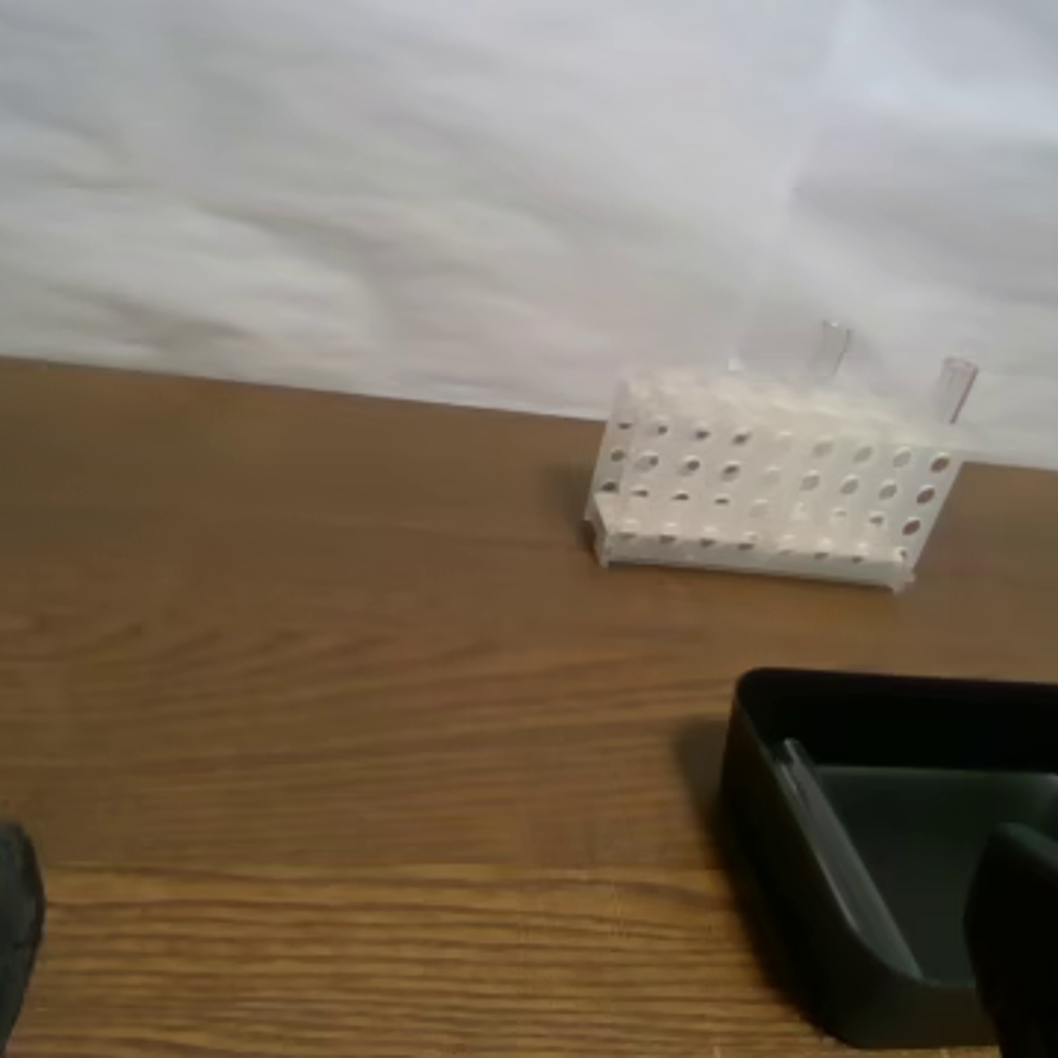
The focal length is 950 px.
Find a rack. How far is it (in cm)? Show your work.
Location: (777, 486)
Endpoints: (604, 434), (958, 466)
Size in pixels = sqrt((958 - 604)^2 + (466 - 434)^2) = 355 px
True size: about 18.6 cm
Distance from the camera = focal length * true size / size in pixels = 950 * 18.6 / 355 = 49.8 cm
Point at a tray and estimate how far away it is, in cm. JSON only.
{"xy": [959, 706], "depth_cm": 38.0}
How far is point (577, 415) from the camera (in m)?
0.66
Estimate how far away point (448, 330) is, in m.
0.62
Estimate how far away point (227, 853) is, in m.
0.30
